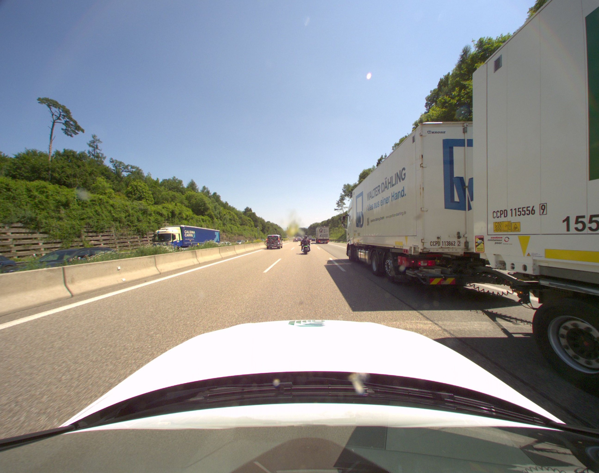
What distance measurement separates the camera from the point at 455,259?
4.90 m

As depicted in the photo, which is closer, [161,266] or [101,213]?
[161,266]

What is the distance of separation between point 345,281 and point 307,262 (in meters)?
5.60

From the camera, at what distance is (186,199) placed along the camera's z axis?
7427 cm

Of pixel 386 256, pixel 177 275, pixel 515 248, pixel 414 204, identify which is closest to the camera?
pixel 515 248

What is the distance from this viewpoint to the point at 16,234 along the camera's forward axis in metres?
22.8

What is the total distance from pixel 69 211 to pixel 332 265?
3602 cm

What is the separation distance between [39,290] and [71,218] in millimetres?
33259

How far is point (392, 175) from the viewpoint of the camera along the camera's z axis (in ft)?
21.8

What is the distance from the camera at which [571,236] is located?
2204 mm

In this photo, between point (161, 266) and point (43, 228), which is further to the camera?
point (43, 228)

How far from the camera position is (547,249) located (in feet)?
7.93

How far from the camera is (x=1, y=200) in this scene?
22.3 metres

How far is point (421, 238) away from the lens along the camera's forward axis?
5.01 m

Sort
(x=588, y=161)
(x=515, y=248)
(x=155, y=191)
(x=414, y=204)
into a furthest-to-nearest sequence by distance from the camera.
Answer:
(x=155, y=191) → (x=414, y=204) → (x=515, y=248) → (x=588, y=161)

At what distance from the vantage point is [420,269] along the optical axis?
531 centimetres

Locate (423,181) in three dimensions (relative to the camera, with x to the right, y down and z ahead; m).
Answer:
(2.63, -1.17, 4.92)

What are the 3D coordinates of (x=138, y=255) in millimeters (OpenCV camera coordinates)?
(-7326, 883, 9921)

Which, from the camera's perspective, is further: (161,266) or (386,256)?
(161,266)

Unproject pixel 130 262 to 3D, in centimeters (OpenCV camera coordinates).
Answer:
(-631, 97, 816)

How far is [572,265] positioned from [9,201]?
128 ft

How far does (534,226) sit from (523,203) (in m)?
0.31

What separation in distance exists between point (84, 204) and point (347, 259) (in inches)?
1451
